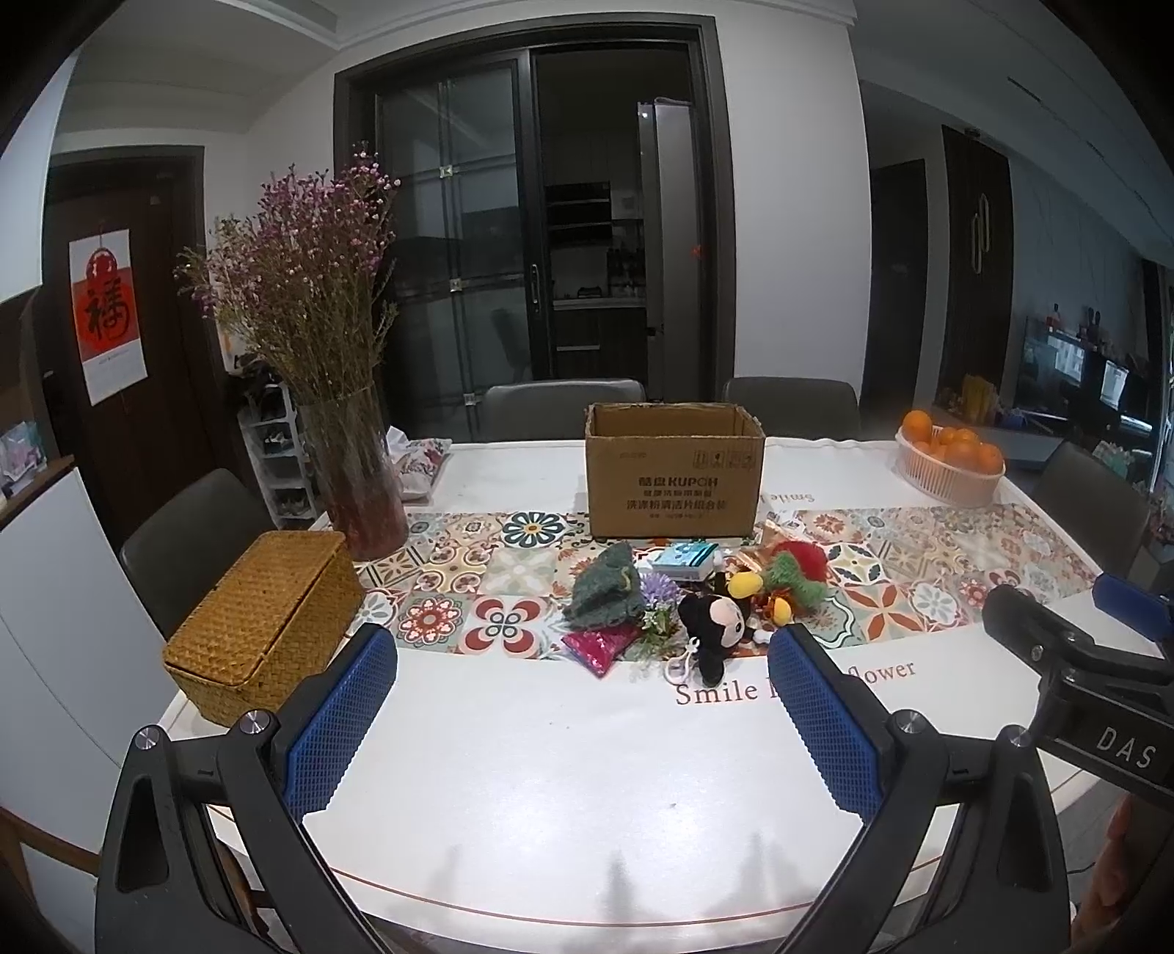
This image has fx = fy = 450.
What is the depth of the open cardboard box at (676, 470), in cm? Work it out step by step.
Actual span ≈ 23.2 cm
Edges: (585, 470), (762, 470)
Span in pixels = 762 - 585 = 177 px
Distance = focal length × actual span / span in pixels = 450 × 23.2 / 177 = 59.0 cm
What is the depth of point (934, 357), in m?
2.224
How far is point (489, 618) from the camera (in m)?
0.506
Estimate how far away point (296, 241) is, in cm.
37.9
